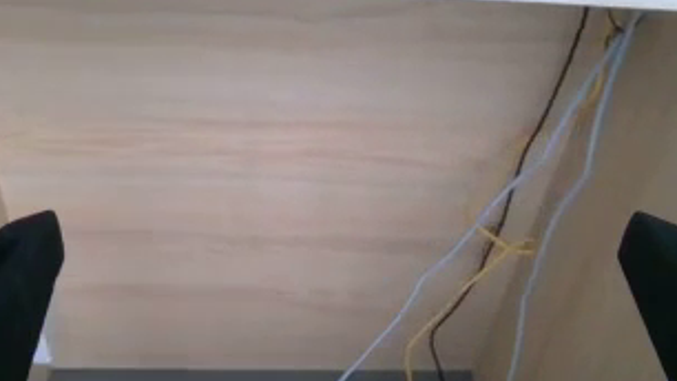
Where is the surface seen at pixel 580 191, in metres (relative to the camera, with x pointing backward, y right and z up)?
(-0.908, 0.285, -0.004)

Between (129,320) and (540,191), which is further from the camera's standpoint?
(129,320)

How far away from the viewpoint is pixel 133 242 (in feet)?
3.31

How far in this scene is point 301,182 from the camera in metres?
0.97

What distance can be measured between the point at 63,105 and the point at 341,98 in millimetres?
326

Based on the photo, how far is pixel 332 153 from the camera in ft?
3.09

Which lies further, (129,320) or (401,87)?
(129,320)

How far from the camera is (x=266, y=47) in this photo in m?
0.84

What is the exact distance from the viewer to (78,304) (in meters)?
1.08

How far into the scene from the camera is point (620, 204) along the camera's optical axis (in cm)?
82.7

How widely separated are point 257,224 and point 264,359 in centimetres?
30.0

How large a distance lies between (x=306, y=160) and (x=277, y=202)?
0.08 meters

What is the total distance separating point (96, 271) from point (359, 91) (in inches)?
18.16

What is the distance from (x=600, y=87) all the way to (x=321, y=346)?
584mm

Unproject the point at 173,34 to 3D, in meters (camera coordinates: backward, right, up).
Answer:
(-0.821, -0.182, 0.168)

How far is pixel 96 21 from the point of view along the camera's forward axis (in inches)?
31.66

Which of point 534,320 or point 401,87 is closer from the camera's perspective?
point 401,87

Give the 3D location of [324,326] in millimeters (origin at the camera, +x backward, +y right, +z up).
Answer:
(-1151, -25, -214)

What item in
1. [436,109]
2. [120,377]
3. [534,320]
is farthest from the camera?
[120,377]

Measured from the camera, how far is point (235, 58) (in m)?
0.85

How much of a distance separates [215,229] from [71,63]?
292 mm

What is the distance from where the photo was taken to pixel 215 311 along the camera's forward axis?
1.11m

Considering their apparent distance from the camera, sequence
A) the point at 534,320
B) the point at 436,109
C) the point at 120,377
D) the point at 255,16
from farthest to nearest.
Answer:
the point at 120,377
the point at 534,320
the point at 436,109
the point at 255,16
